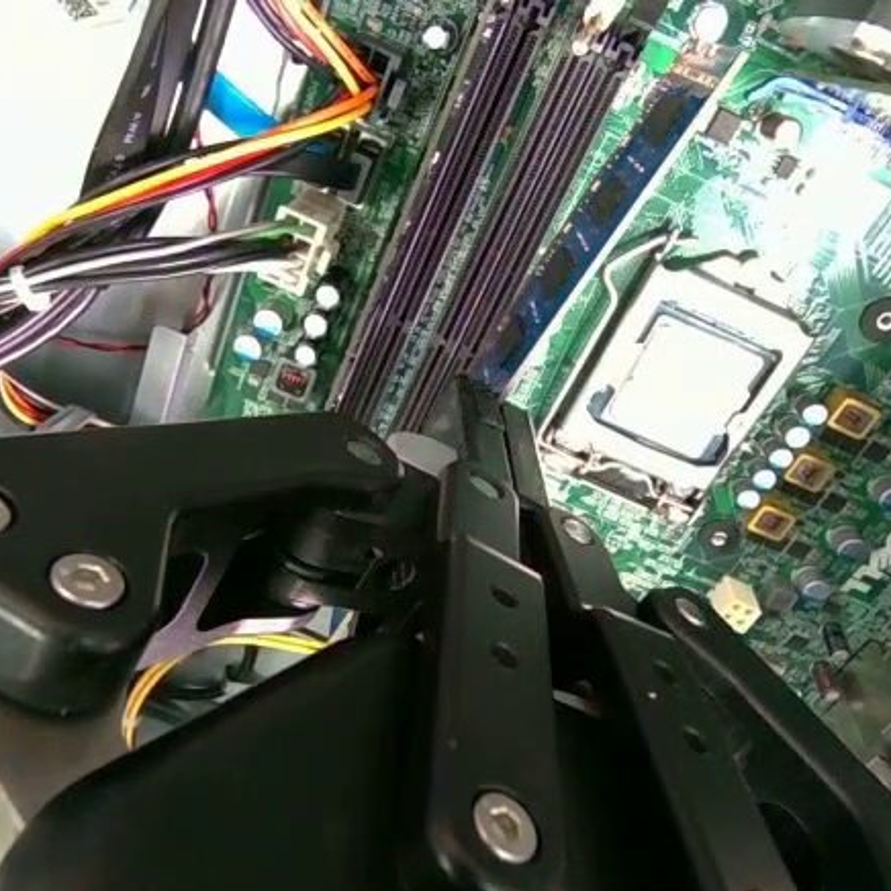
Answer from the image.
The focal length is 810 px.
Which vertical line of a 3x3 composition grid lies farther from the CPU socket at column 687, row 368: right or left?
=> left
Suppose two grippers wait at opposite side edges of the image. Which one, right or left, has the shorter reach to the CPU socket?
=> right
